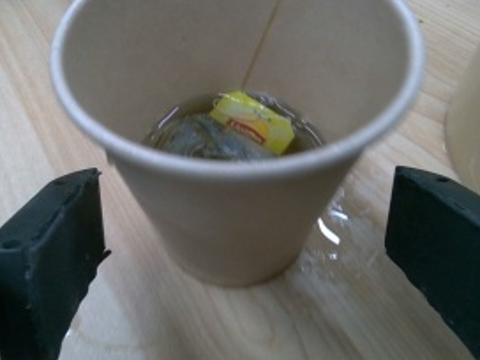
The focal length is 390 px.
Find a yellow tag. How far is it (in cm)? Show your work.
Position in the image: (239, 112)
Edge pixels: (219, 100), (291, 140)
Size in the image = √((291 − 219)² + (140 − 100)²) = 82 px
True size ≈ 2.6 cm
Depth = focal length × true size / size in the image = 390 × 2.6 / 82 = 12.4 cm
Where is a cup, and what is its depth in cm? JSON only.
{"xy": [277, 23], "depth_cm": 11.8}
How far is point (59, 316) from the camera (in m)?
0.071
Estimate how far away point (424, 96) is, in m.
0.177
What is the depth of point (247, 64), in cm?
13.1
